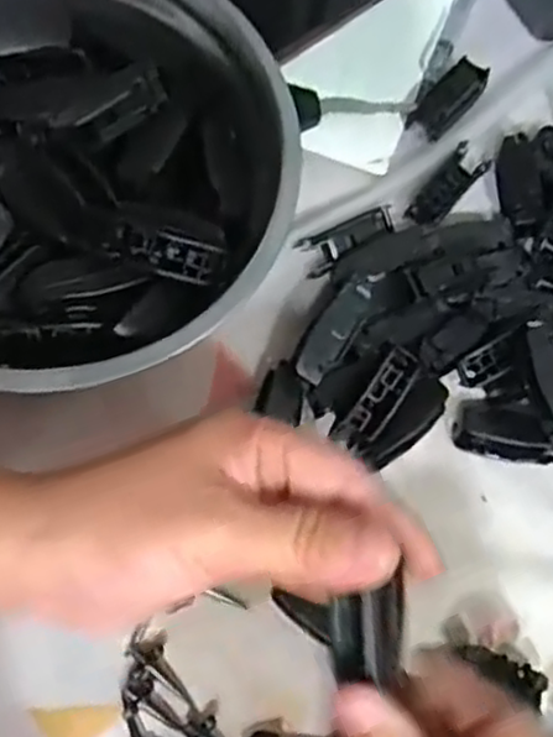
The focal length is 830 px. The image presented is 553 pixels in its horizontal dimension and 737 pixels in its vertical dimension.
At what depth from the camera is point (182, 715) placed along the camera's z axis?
31.6 centimetres

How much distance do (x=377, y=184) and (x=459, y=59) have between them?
0.273 feet

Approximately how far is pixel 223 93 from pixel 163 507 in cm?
22.3

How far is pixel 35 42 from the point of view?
393mm

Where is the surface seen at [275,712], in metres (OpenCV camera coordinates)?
(-0.001, 0.139, 0.321)

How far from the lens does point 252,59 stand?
1.263 feet

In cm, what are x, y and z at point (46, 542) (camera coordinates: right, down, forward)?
(-6.4, 4.9, 22.8)

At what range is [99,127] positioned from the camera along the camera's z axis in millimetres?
366

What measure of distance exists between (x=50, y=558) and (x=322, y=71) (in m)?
0.308

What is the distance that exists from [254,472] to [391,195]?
0.672 feet

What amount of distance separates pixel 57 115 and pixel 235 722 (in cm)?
26.1

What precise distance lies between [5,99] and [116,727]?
10.68 inches

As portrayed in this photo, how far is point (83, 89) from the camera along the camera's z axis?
0.368 metres

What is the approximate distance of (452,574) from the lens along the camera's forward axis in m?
0.345

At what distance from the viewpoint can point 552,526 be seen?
0.362 m

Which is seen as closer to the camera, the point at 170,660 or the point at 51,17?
the point at 170,660

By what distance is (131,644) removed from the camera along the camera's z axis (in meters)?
0.324

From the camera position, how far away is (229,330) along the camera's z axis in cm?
36.6

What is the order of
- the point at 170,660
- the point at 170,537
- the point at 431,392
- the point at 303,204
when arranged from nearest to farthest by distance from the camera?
the point at 170,537
the point at 170,660
the point at 431,392
the point at 303,204

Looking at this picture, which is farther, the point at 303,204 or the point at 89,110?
the point at 303,204

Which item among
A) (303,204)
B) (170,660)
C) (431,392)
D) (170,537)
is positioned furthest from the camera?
(303,204)

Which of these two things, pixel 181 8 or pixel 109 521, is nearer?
pixel 109 521

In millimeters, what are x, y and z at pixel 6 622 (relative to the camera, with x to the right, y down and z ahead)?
(-105, 99, 313)
